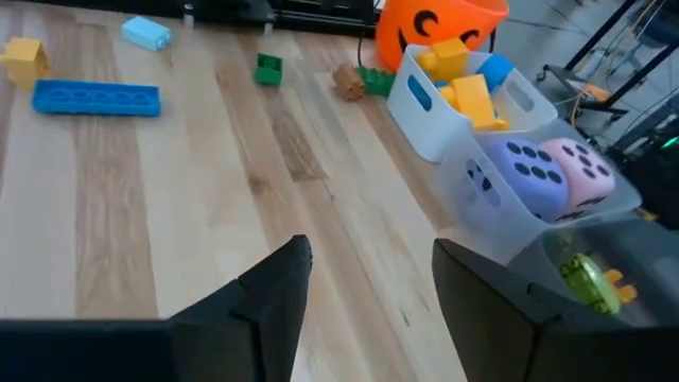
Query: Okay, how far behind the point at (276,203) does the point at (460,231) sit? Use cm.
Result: about 5.5 cm
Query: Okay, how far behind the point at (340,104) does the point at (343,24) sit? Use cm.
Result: about 11.0 cm
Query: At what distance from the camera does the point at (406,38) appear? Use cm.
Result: about 48.8 cm
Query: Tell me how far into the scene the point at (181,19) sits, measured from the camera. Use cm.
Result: about 45.2 cm
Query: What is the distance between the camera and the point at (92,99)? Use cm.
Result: about 31.4 cm
